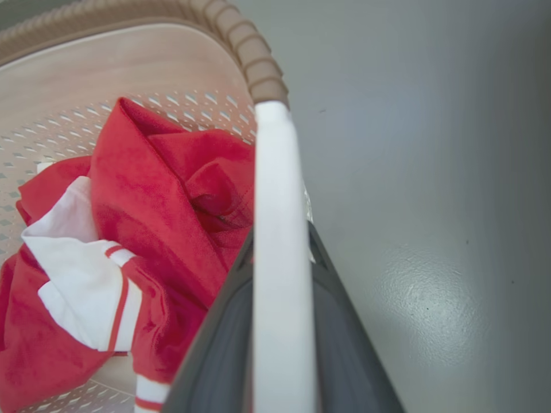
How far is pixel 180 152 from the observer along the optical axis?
0.552 feet

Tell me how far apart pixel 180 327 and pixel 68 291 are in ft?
0.299

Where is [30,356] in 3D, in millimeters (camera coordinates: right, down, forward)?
(-168, 103, 181)

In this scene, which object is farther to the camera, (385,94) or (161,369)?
(385,94)

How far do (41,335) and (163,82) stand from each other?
192 millimetres

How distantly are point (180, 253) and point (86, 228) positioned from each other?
0.281 feet

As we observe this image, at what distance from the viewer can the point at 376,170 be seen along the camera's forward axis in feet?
0.672

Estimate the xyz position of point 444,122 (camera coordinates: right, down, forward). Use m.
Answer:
(0.119, -0.059, 0.198)

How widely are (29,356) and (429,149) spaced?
31.3 cm

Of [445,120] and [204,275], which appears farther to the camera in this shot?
[445,120]

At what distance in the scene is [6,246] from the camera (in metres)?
0.225

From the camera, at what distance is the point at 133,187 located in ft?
0.516

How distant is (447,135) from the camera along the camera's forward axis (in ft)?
0.643

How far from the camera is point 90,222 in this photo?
0.596 ft

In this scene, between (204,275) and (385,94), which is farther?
(385,94)

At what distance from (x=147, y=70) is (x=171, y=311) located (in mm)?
125

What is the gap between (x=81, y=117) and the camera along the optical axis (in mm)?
186

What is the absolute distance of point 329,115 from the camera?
0.215 meters

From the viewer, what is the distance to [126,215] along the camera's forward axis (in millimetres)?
155

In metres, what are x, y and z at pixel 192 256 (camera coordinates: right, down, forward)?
(-0.043, 0.026, 0.143)

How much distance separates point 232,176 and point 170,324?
8.8cm
